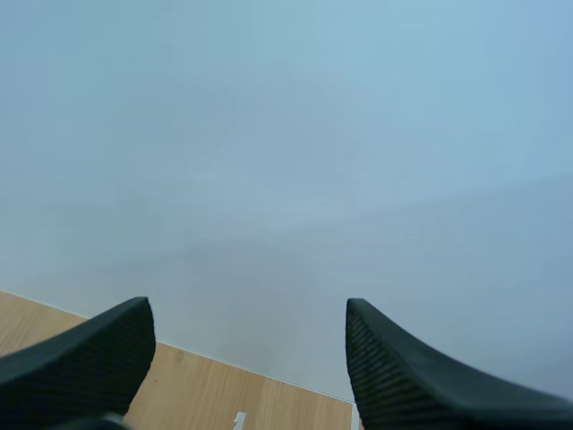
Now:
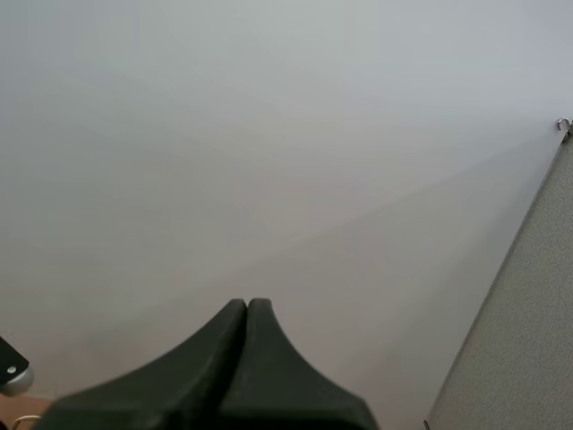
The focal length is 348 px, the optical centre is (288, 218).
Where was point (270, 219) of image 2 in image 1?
[413, 146]
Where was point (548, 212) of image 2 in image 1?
out of view
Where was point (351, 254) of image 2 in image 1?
[546, 235]
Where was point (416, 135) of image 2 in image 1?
out of view
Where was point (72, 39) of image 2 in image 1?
out of view
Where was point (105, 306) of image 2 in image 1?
[125, 235]
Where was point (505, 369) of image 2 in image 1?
out of view
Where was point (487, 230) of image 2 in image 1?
out of view
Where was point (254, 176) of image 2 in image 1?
[407, 48]
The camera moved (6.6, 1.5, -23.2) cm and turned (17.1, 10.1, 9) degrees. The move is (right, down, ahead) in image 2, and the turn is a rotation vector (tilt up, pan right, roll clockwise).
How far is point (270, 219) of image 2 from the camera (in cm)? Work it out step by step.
Same point in image 1: (413, 146)
Lens distortion: small
Corrected for the turn = (413, 146) rotated by (-17.1, -10.1, -9) degrees = (341, 239)
Parallax in x = 341 - 270 = 71 px
Pixels from centre = 341 - 288 = 53 px
Depth = (focal length · move right - pixels from centre · move ahead) / parallax = (348 · 6.6 - 53 · (-23.2)) / 71 = (2296.8 - (-1229.6)) / 71 = 3526.4 / 71 = 49.7 cm
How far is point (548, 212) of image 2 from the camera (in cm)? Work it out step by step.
Same point in image 1: out of view, so can't triangulate
Estimated depth ≈ 47.8 cm
